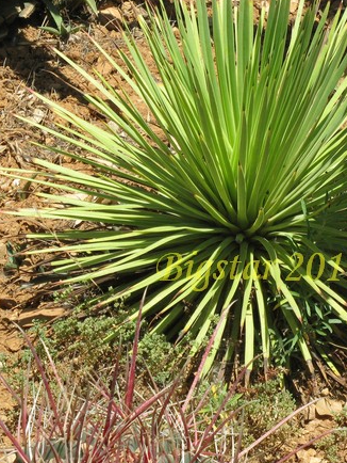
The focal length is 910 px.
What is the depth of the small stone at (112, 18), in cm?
356.2
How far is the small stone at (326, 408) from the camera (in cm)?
252.0
